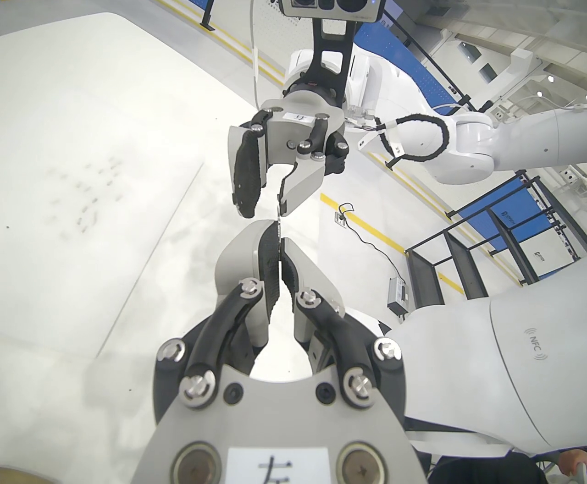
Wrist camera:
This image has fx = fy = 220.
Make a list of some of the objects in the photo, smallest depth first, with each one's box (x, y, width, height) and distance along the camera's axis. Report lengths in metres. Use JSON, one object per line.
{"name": "gray power adapter box", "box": [387, 277, 21, 40], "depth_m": 1.646}
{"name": "blue pegboard panel", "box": [354, 22, 102, 92], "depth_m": 2.175}
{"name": "blue pegboard panel", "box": [458, 179, 92, 71], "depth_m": 3.025}

